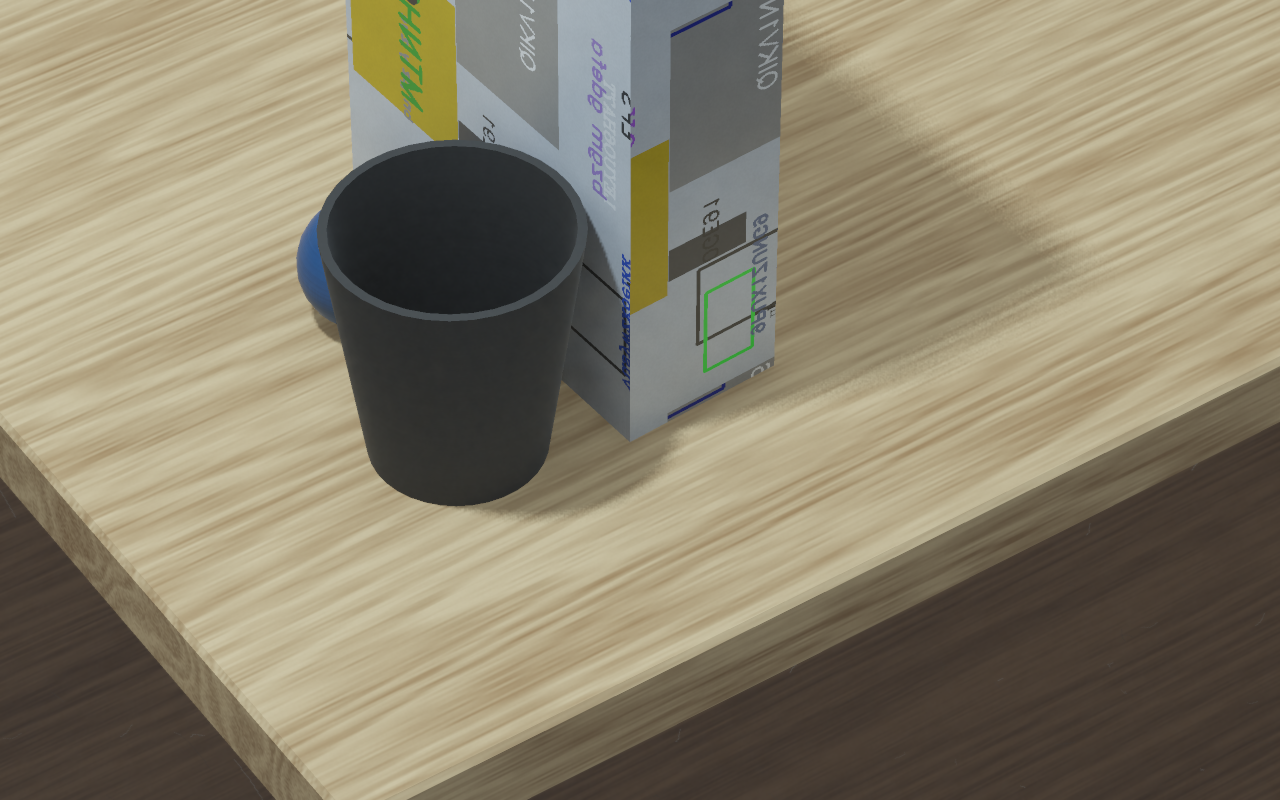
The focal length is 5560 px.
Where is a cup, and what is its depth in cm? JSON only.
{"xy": [454, 255], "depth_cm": 171.5}
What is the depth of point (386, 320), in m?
1.64
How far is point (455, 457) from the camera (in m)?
1.69
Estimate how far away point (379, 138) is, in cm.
177.7
